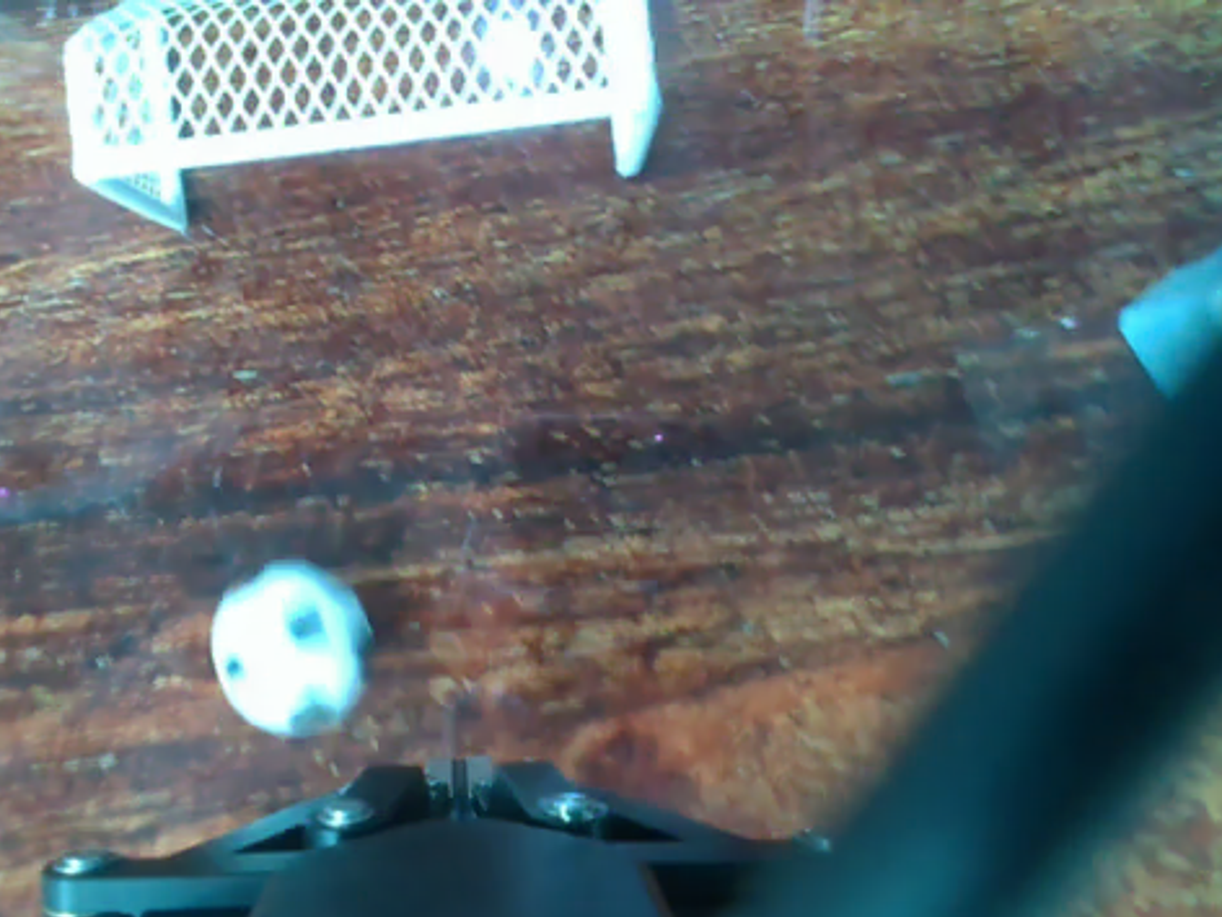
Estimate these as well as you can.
1. is the ball seen at x=291, y=620 thinner than 0.08 m across
(Y/N)
Y
2. Where along the depth axis is the ball seen at x=291, y=620, counting from the camera in m? A rough figure will do.
0.27 m
